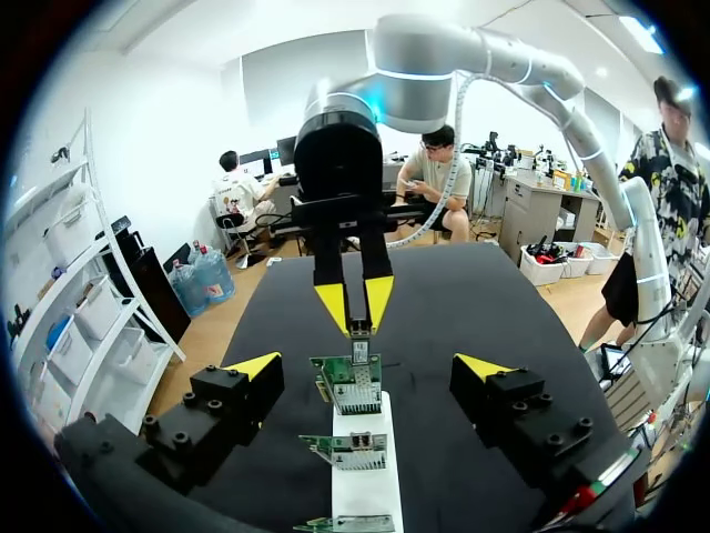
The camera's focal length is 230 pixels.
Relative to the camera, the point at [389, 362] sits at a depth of 36 centimetres.
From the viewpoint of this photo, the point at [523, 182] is 145 centimetres away.
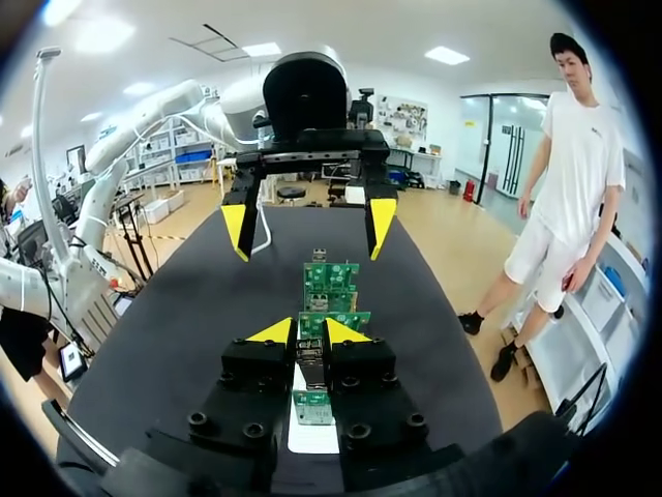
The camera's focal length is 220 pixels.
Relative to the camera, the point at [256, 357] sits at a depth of 7 centimetres.
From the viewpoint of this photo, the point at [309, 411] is 15 centimetres away.
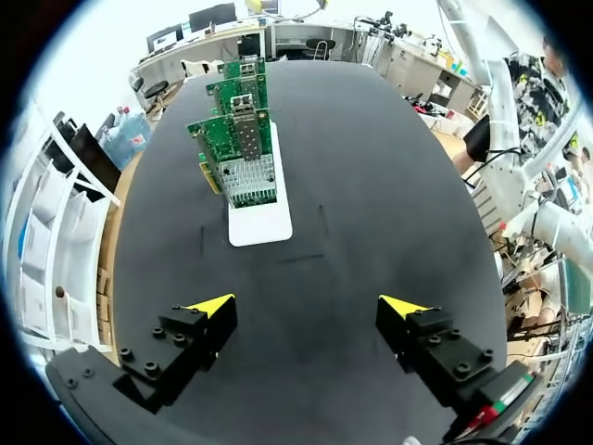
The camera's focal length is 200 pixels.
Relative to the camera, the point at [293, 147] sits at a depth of 31 centimetres.
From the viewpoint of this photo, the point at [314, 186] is 28 centimetres away.
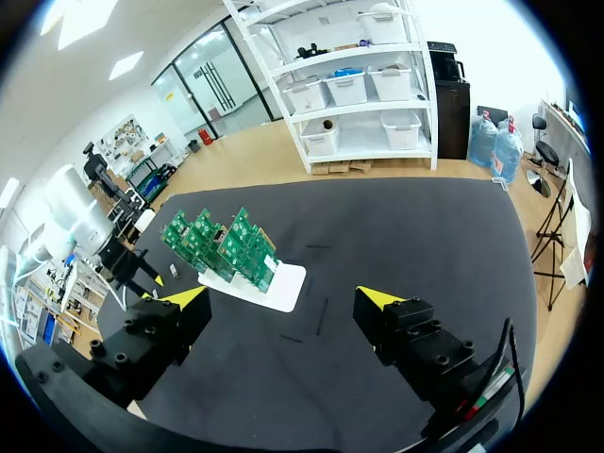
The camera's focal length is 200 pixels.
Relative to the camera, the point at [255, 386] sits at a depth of 21 centimetres.
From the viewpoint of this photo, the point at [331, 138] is 144 centimetres away.
